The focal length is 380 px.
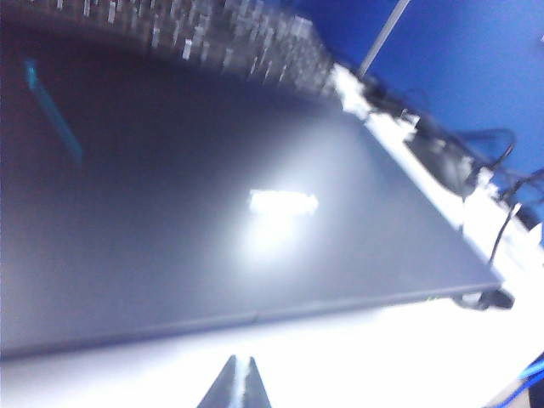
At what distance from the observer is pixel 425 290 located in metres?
0.238

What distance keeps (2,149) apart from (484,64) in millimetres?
723

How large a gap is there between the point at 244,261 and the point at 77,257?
71 millimetres

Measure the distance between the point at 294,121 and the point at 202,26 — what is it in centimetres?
14.7

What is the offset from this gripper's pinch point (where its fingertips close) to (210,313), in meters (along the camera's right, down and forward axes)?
(-0.019, 0.006, 0.062)

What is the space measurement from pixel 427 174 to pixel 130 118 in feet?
1.120

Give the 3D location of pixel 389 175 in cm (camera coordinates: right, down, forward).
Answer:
(9.7, -2.6, 34.0)

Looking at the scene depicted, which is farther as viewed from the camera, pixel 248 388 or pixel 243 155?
pixel 243 155

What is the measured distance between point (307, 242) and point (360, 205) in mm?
76

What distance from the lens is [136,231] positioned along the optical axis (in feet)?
0.557

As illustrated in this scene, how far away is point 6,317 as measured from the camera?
122 millimetres

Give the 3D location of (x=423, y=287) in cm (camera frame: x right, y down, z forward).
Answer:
(8.9, 5.1, 23.9)

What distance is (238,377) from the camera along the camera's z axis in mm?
89

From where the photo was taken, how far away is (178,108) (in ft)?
0.854

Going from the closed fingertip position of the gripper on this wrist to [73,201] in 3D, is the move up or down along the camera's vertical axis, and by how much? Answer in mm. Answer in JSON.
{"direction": "up", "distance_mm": 39}

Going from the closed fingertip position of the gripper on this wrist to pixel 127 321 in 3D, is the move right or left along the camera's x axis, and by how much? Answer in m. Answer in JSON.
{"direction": "left", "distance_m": 0.045}

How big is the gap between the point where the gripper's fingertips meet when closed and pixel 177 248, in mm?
88

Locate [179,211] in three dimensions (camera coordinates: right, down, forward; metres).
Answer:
(-0.049, 0.003, 0.190)

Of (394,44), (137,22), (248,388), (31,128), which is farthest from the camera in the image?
(394,44)

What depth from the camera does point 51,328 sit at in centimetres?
12.6

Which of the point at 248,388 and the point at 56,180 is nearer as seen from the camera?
the point at 248,388

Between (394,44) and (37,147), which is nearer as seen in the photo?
(37,147)

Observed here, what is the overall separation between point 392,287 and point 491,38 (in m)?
0.619

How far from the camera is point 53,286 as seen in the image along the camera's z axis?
5.35 inches

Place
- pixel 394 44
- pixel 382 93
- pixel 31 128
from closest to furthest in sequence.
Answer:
1. pixel 31 128
2. pixel 382 93
3. pixel 394 44

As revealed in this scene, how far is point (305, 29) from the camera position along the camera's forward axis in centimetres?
51.0

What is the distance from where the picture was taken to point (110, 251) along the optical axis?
15.7cm
